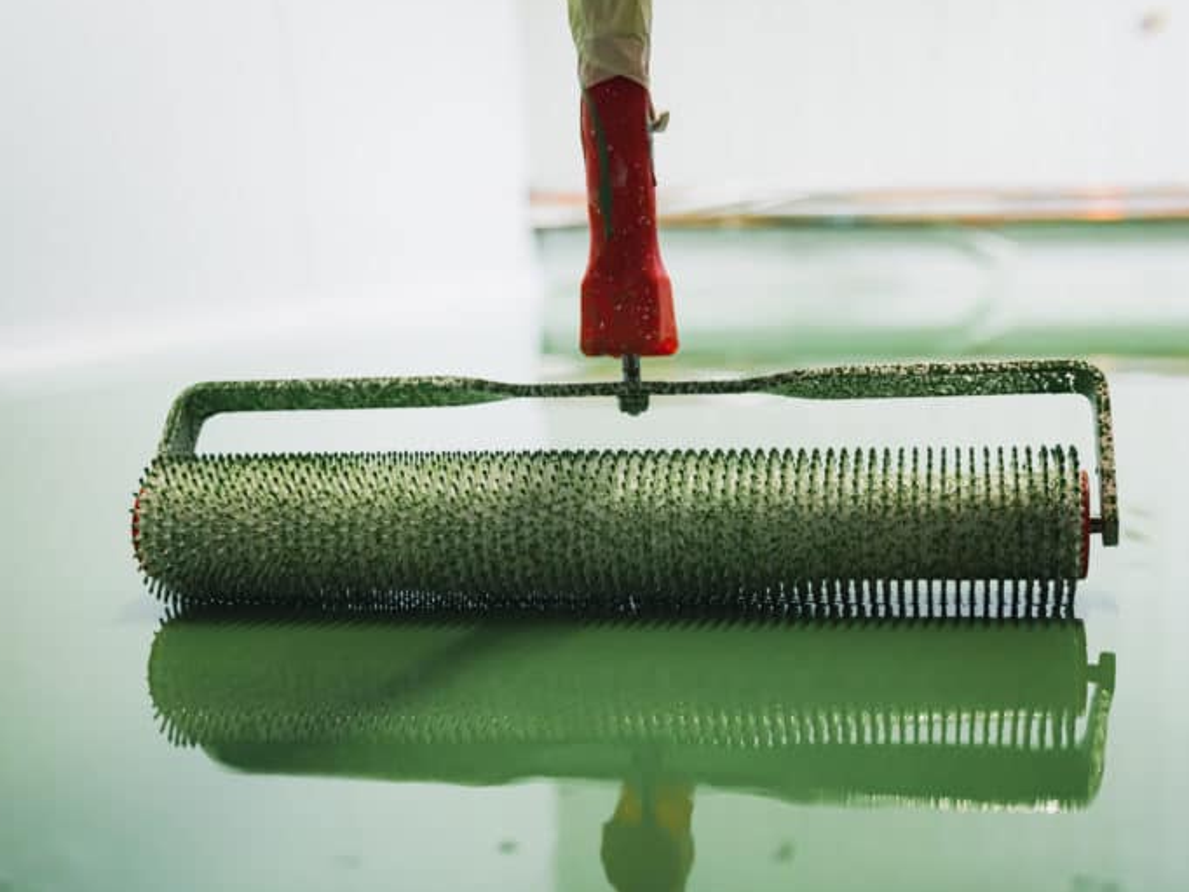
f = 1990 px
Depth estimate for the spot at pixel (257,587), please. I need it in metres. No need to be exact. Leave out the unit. 1.07
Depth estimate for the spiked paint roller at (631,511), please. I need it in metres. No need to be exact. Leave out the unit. 1.02
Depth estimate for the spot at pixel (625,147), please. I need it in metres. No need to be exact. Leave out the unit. 1.03
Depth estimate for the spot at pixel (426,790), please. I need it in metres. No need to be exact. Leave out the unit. 0.86
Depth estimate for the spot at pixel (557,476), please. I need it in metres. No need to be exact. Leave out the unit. 1.04
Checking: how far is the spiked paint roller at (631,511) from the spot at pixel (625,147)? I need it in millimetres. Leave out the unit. 189
